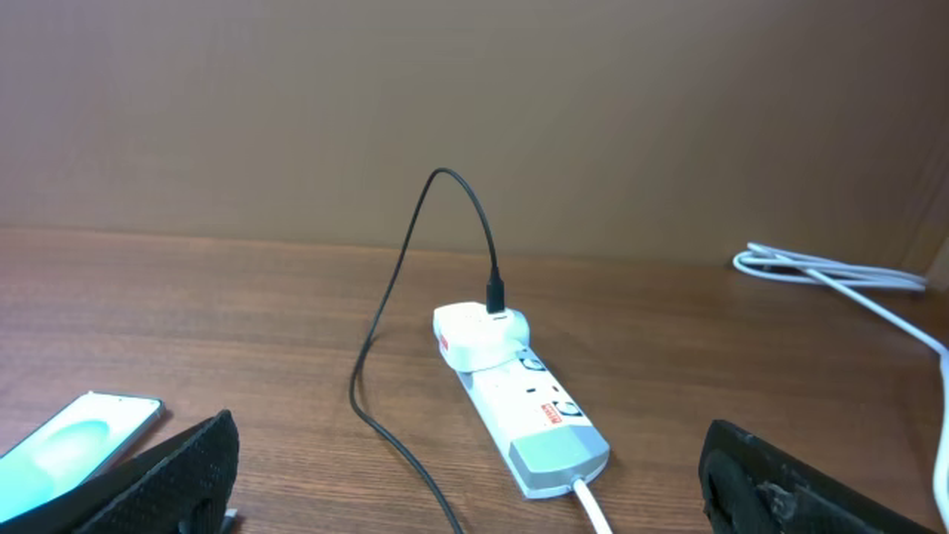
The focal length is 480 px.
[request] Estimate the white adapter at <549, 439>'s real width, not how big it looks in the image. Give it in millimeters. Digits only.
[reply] 63
